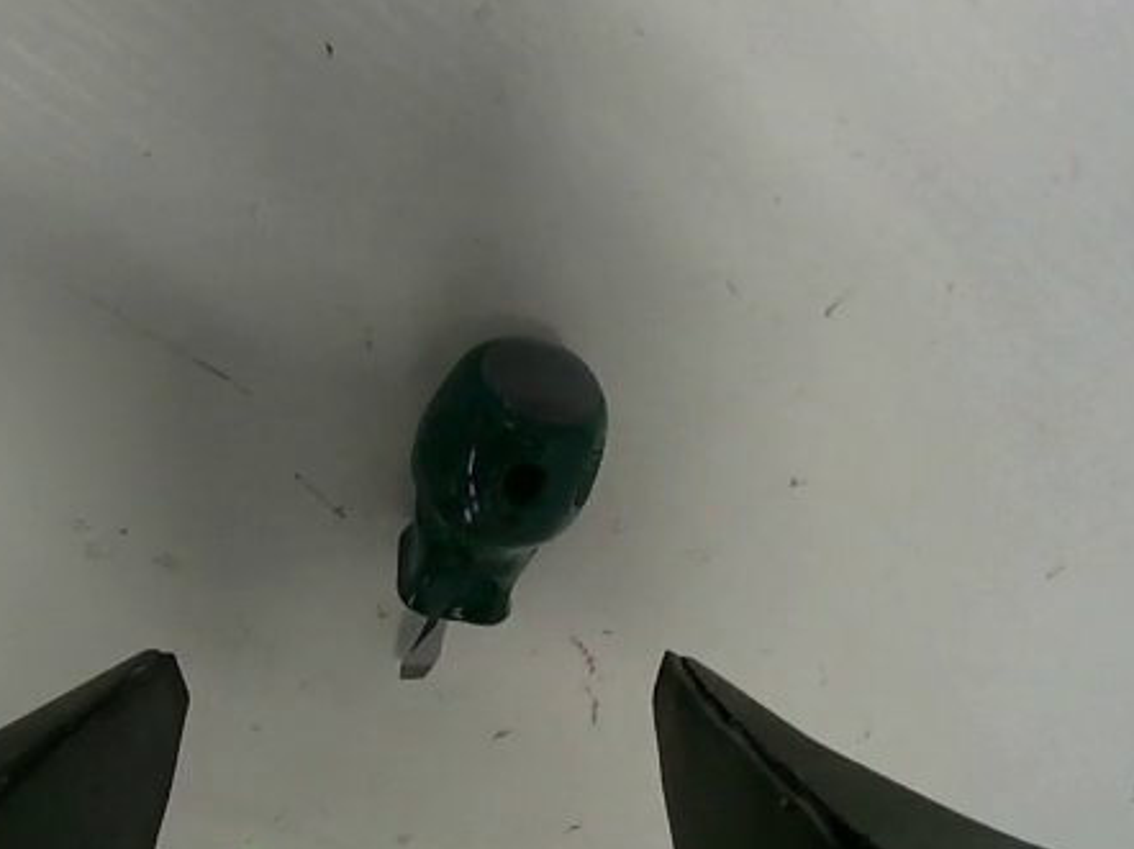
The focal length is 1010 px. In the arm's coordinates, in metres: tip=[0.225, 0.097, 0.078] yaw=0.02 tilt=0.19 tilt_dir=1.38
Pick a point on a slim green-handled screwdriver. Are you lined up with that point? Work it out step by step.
Slim green-handled screwdriver: pixel (514, 429)
Spot straight below the gripper: (416, 488)
Error right in the picture ≈ 0.016 m
Error up in the picture ≈ 0.018 m
Picture right, in the arm's axes = (cos(yaw), sin(yaw)) = (cos(0.02), sin(0.02)) = (1.000, 0.020)
Picture up, in the arm's axes = (-sin(yaw), cos(yaw)) = (-0.020, 1.000)
Move = error right * picture right + error up * picture up = 0.016 * (1.000, 0.020) + 0.018 * (-0.020, 1.000) = (0.016, 0.018) m
Goal = tip + move = (0.225, 0.097) + (0.016, 0.018) = (0.241, 0.115) m
Length of the move = sqrt(0.016^2 + 0.018^2) = 0.024 m
Lined up (within 0.02 m)? 0.024 >= 0.02, so no
